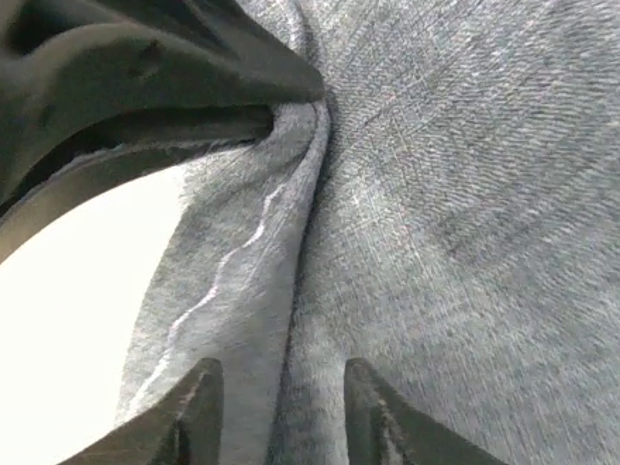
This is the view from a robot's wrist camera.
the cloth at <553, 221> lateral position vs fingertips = 6 centimetres right
